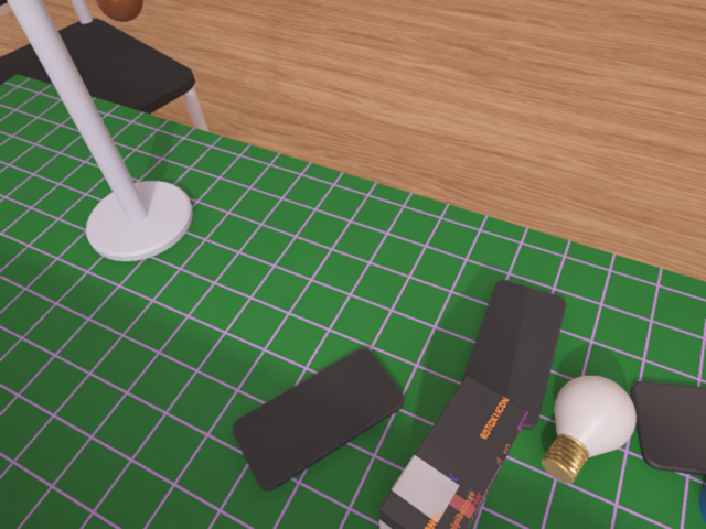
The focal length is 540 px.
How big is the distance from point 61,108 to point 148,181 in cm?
25.3

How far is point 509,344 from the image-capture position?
0.492 metres

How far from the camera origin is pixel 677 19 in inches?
79.02

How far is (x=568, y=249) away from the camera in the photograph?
1.864 ft

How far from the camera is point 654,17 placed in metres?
2.026

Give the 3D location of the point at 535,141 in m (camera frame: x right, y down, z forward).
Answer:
(0.551, -0.371, 1.615)

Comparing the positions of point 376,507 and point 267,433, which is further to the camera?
point 267,433

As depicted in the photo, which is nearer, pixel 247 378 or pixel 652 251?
pixel 247 378

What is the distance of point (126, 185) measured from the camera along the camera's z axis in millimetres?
568

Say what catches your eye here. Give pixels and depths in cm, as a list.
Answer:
- bulb (588,424): 40.0 cm
- phone (517,345): 49.1 cm

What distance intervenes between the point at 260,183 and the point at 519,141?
1174 mm

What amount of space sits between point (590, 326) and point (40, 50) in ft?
1.785

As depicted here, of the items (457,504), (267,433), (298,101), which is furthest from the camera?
(298,101)

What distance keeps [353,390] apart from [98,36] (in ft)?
3.728

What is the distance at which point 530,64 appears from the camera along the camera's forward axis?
6.141 feet

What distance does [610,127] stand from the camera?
163.9 centimetres

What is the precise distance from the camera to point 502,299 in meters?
0.524

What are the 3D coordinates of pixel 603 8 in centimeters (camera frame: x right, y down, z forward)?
(97.8, -100.0, 208.6)
